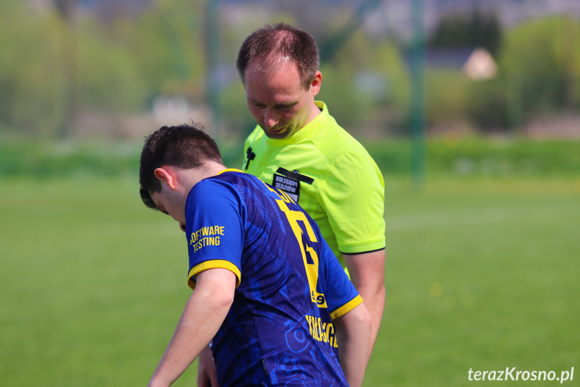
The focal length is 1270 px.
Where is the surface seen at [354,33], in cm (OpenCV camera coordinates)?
(196, -485, 3856)

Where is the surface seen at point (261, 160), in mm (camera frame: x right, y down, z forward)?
(-112, -128, 4914)

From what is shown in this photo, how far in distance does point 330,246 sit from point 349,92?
34.8 m

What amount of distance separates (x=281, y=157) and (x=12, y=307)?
8859mm

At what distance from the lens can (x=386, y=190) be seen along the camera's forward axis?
1455 inches

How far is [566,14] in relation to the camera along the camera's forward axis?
54812mm

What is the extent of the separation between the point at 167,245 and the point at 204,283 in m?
17.6

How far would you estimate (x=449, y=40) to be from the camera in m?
58.3

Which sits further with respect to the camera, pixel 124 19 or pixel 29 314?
pixel 124 19

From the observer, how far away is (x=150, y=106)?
1475 inches

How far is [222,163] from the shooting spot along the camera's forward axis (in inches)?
143

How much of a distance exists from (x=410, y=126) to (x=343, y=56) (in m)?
2.96

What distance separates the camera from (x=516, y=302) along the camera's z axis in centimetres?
1323

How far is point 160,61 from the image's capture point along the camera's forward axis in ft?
126

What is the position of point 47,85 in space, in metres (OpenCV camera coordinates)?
(-7.35, -3.26, 38.41)

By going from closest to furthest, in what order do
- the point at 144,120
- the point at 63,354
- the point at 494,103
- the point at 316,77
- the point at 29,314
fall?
the point at 316,77 → the point at 63,354 → the point at 29,314 → the point at 144,120 → the point at 494,103

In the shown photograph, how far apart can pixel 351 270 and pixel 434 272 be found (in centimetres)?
1211

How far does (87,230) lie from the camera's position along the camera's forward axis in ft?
76.3

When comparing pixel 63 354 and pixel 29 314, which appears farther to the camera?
pixel 29 314

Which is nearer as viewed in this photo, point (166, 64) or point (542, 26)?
point (166, 64)

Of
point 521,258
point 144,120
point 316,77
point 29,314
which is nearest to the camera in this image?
point 316,77

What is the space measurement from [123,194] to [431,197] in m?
8.68

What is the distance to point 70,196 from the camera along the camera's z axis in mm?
34906
